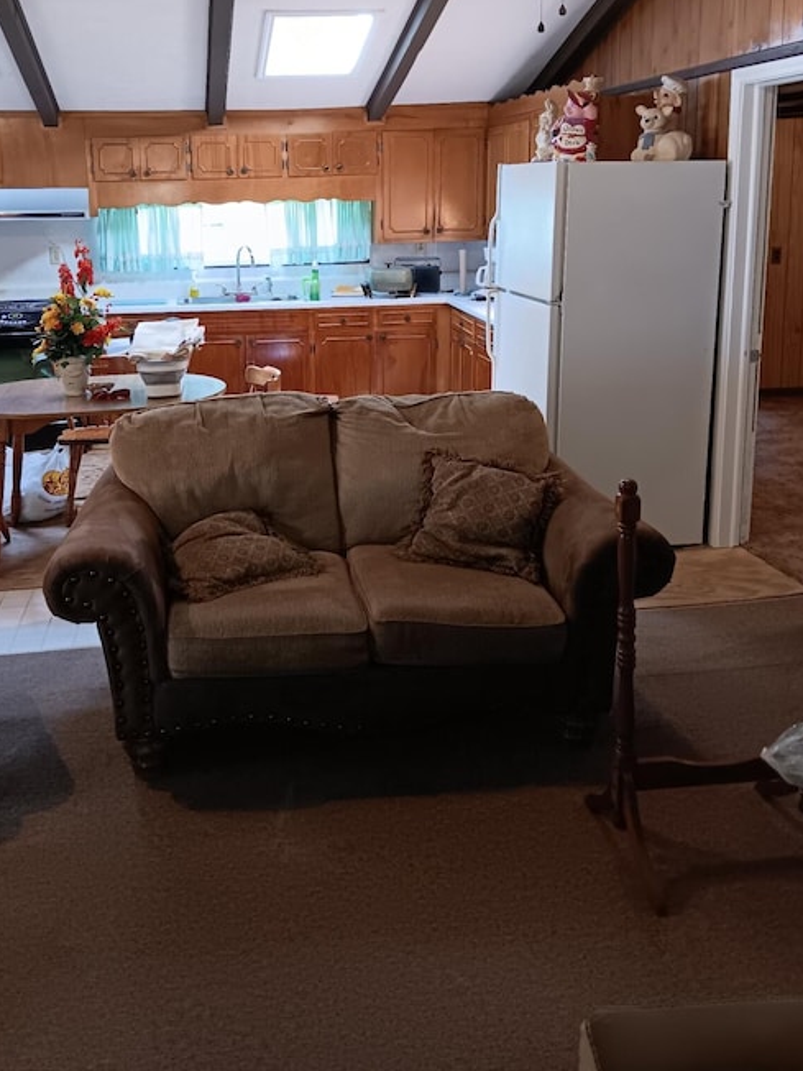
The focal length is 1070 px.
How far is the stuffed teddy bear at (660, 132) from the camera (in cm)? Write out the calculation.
Edge pixels: (631, 152), (692, 152)
Actual size ≈ 27.1 cm
Size in pixels = 692 - 631 = 61 px
Distance = focal length * actual size / size in pixels = 1070 * 27.1 / 61 = 475.4 cm
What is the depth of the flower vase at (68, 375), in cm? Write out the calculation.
Edge pixels: (71, 356), (71, 399)
Actual size ≈ 18.7 cm
Size in pixels = 399 - 356 = 43 px
Distance = focal length * actual size / size in pixels = 1070 * 18.7 / 43 = 465.3 cm
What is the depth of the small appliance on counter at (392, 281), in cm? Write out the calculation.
Edge pixels: (369, 284), (415, 284)
Actual size ≈ 32.5 cm
Size in pixels = 415 - 369 = 46 px
Distance = focal length * actual size / size in pixels = 1070 * 32.5 / 46 = 756.0 cm
